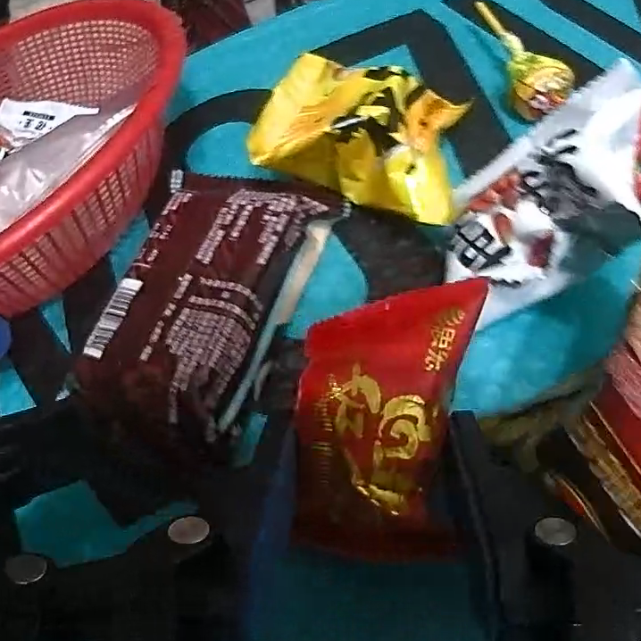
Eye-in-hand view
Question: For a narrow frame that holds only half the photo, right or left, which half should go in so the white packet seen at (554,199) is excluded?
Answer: left

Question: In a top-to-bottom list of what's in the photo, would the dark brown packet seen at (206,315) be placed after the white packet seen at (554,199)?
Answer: yes

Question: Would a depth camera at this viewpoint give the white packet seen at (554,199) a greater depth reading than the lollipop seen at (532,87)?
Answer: no

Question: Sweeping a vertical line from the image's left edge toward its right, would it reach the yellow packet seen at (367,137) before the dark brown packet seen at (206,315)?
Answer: no

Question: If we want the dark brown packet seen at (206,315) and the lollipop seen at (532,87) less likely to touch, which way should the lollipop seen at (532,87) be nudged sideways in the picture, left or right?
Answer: right

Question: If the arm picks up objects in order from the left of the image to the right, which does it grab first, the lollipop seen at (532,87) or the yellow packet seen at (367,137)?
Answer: the yellow packet

